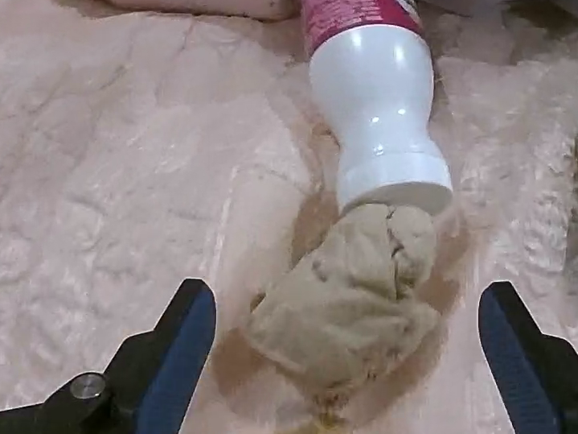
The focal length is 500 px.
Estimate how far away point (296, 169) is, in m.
0.18
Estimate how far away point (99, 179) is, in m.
0.18
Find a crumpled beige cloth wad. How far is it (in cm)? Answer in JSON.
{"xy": [353, 305], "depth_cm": 13.0}
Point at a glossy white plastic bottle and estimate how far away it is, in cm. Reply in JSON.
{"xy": [381, 96], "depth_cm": 16.9}
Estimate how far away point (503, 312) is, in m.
0.10
